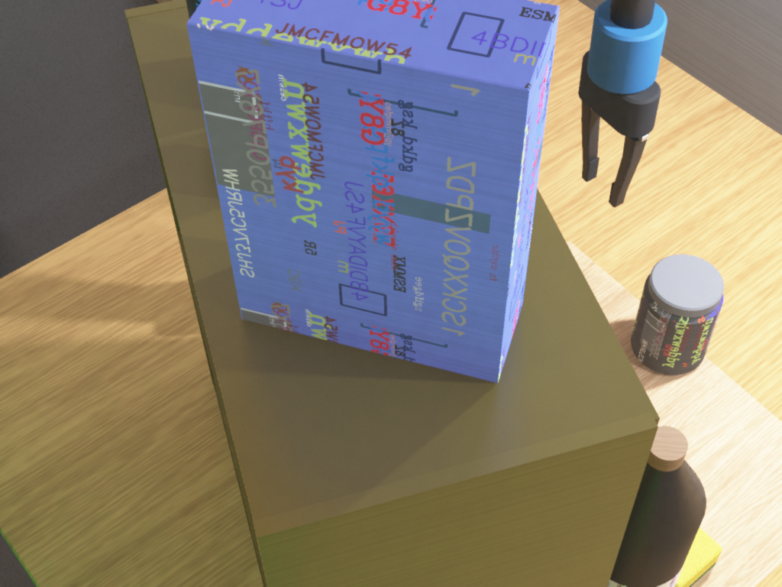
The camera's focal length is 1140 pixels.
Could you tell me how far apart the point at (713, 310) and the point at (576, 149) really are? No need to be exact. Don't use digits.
three hundred seventy-four millimetres
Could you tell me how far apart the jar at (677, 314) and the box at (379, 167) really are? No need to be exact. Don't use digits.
seven hundred millimetres
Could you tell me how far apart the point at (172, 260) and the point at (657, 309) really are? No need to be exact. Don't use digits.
five hundred seventy-four millimetres
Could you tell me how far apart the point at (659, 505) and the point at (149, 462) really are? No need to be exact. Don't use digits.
five hundred sixty-six millimetres
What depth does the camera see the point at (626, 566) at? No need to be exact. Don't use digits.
nine hundred sixteen millimetres
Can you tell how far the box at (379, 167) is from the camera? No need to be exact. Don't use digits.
five hundred fifty-one millimetres
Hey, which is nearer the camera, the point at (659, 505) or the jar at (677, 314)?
the point at (659, 505)
